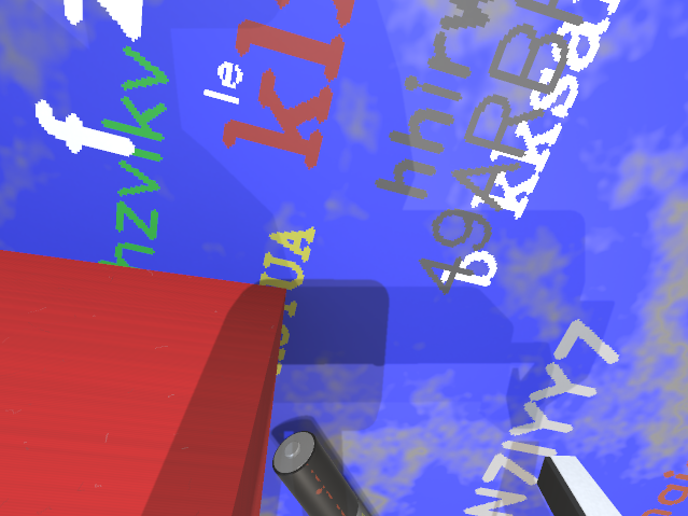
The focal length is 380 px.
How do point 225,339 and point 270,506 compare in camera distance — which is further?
point 270,506

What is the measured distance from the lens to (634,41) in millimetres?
78

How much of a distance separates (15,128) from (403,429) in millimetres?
123

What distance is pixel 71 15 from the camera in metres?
0.07

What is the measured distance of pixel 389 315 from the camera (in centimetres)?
9.9

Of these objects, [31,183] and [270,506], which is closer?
[31,183]

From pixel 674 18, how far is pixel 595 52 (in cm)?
1.5

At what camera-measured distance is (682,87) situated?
0.269ft

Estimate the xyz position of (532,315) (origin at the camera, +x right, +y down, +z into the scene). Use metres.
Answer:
(0.050, 0.015, 0.101)

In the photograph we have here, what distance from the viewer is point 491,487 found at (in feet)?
0.41

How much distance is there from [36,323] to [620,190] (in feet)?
0.41

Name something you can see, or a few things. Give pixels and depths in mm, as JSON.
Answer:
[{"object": "battery", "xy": [327, 498], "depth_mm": 105}]

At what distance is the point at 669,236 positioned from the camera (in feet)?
0.31

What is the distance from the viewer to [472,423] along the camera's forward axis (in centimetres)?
11.4

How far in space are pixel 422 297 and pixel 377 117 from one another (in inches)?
1.77

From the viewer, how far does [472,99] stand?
8.1cm

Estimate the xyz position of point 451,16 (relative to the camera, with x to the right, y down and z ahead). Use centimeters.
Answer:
(2.1, -4.7, 7.6)

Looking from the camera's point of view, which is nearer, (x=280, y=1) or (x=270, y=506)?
(x=280, y=1)
